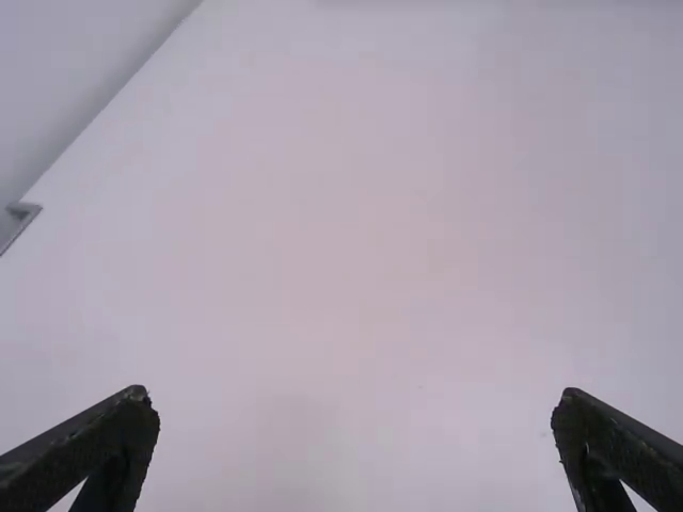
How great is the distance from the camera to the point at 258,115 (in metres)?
0.346

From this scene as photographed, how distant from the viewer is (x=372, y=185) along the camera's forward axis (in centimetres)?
27.7

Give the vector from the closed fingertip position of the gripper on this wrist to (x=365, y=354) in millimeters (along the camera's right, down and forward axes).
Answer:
(7, 13, 116)

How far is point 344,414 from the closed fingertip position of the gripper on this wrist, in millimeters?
108

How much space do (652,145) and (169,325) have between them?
0.313 meters

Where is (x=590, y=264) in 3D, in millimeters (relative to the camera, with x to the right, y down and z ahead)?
(126, 2, 218)

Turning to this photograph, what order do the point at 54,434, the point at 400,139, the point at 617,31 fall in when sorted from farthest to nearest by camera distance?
the point at 617,31
the point at 400,139
the point at 54,434

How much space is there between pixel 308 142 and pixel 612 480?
28.1 centimetres

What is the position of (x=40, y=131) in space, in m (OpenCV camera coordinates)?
(-0.281, -0.116, 0.373)

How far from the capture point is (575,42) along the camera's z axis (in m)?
0.329

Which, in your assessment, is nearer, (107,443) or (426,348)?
(107,443)

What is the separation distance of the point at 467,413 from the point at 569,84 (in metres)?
0.252

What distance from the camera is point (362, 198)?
0.892 feet

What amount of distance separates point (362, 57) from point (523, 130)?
16.7cm

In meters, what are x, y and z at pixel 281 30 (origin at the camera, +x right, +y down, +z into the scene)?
(-0.072, -0.238, 0.428)

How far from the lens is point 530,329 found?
204mm

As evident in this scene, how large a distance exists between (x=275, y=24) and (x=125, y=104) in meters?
0.175

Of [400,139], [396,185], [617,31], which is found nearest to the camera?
[396,185]

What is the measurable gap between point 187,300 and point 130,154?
0.173m

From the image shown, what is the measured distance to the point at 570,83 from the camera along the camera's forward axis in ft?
0.992

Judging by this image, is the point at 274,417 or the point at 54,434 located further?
the point at 274,417

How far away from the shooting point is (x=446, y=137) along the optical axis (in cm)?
29.2

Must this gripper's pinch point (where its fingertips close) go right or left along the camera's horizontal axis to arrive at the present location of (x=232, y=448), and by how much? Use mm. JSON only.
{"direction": "left", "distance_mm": 56}

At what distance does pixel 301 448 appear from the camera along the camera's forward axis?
7.49 inches

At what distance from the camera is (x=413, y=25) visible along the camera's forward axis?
38.7 cm

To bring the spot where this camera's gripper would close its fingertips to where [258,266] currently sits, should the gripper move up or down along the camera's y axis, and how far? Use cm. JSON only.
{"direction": "up", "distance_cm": 3.1}

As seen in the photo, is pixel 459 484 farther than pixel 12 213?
No
